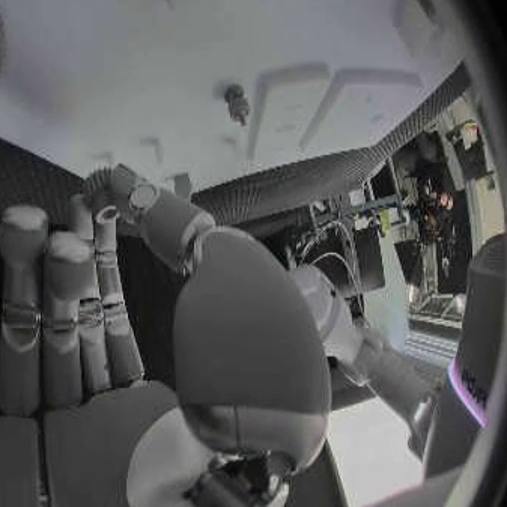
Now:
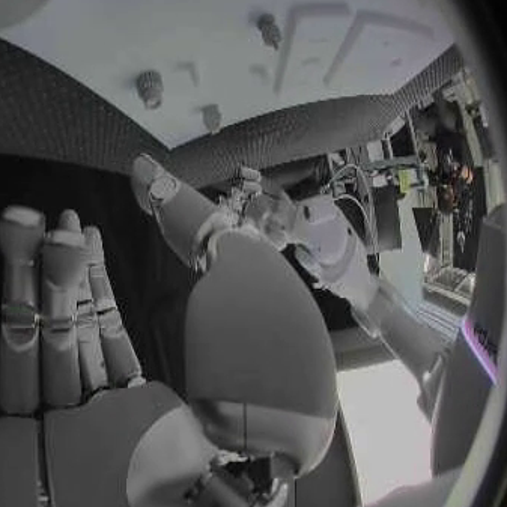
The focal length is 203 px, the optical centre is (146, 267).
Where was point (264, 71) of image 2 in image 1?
[234, 141]
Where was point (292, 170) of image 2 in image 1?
[270, 222]
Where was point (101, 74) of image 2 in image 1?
[63, 150]
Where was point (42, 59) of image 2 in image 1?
[3, 136]
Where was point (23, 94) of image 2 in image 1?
out of view
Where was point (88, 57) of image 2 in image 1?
[47, 135]
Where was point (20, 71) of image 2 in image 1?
out of view
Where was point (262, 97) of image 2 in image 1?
[235, 163]
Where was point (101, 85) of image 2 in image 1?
[65, 159]
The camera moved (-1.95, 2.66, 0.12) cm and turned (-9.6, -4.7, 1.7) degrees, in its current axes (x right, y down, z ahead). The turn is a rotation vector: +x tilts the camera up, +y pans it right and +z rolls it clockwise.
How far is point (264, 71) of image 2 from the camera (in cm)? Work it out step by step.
Same point in image 1: (234, 141)
Lens distortion: too large to triangulate
Estimated depth ≈ 14.1 cm
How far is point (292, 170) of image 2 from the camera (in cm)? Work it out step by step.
Same point in image 1: (270, 222)
Lens distortion: too large to triangulate
Estimated depth ≈ 103.9 cm
